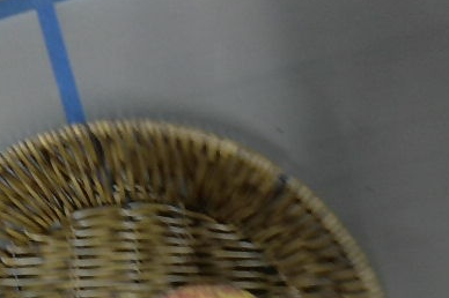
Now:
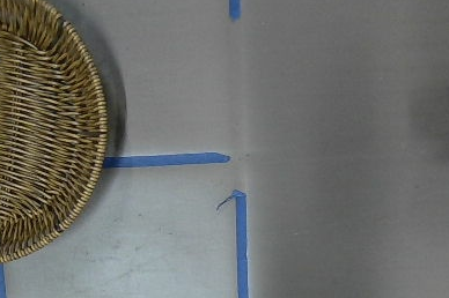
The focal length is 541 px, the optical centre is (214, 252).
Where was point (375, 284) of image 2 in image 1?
out of view
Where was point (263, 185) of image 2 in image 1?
out of view
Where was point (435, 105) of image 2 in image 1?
out of view
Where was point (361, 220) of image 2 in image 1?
out of view
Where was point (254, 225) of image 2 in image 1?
out of view
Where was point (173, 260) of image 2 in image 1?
out of view
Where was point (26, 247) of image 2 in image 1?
out of view
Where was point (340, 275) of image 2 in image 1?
out of view
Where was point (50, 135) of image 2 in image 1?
out of view
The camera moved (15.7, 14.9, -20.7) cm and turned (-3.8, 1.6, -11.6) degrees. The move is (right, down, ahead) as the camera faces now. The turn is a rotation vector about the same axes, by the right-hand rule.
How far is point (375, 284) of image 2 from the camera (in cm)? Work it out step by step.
Match in image 1: out of view, so can't triangulate
Depth ~ 50.4 cm
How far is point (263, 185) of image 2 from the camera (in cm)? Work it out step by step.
Match in image 1: out of view, so can't triangulate
Depth ~ 49.5 cm
